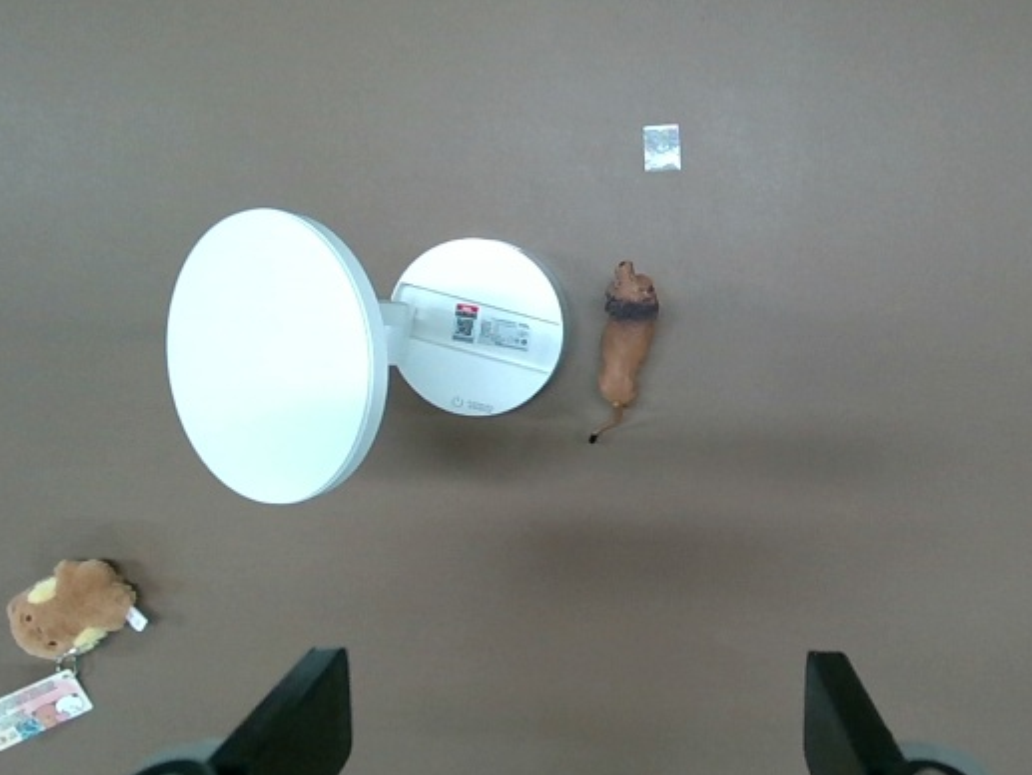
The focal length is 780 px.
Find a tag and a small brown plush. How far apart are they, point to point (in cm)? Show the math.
Tag: at (20, 716), depth ≈ 58.7 cm
Small brown plush: at (78, 606), depth ≈ 54.6 cm
Difference in the image plane ≈ 12.0 cm
Depth difference = 58.7 - 54.6 = 4.1 cm
Distance = sqrt(difference in the image plane^2 + depth difference^2) = sqrt(12.0^2 + 4.1^2) = 12.7 cm
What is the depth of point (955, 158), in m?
0.513
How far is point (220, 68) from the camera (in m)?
0.521
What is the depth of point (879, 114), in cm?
51.1
